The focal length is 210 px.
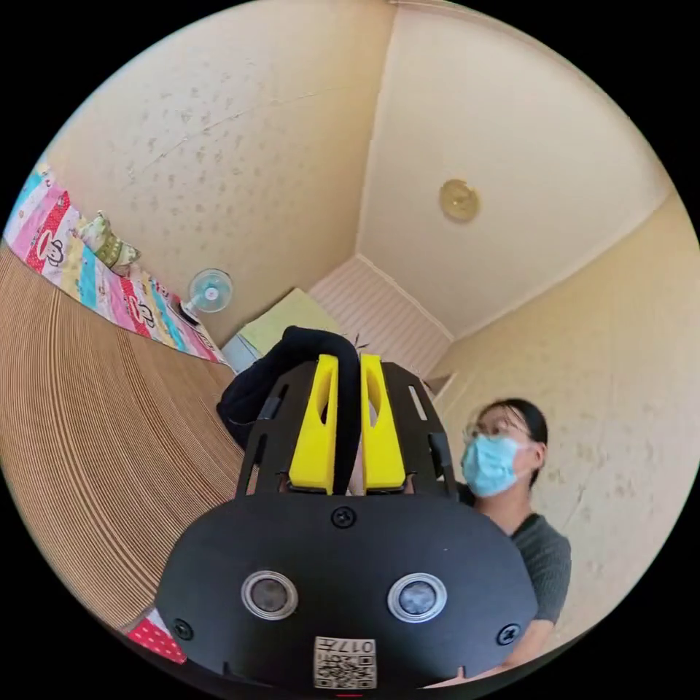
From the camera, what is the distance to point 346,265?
9.690ft

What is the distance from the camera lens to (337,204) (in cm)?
196.1

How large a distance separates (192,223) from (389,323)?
251.8 centimetres

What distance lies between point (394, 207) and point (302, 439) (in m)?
2.75

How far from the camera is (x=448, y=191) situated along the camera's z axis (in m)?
1.53

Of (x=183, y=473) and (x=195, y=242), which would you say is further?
(x=195, y=242)

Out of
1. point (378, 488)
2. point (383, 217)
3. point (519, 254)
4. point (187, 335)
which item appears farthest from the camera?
point (383, 217)

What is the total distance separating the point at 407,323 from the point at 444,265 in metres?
0.98

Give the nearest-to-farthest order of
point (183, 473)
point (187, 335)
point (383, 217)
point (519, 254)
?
point (183, 473) < point (187, 335) < point (519, 254) < point (383, 217)

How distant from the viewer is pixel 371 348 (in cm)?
273.9

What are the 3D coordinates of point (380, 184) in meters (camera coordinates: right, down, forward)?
(0.326, -2.047, 1.914)

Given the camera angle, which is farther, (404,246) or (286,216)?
(404,246)

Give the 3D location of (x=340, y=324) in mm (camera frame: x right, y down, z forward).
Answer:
(-158, -453, 2753)

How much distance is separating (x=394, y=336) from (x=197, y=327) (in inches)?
92.09

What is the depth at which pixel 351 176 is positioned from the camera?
5.639 ft

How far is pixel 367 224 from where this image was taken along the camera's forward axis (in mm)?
2519

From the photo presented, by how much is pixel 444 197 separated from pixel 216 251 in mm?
2208

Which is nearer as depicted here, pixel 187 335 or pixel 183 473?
pixel 183 473

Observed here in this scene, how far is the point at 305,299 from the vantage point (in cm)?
252.2

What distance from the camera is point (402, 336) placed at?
9.329 ft

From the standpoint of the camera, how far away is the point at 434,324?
9.624 feet

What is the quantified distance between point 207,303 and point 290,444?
1.68 m

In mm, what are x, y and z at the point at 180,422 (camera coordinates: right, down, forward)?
(-578, 217, 526)
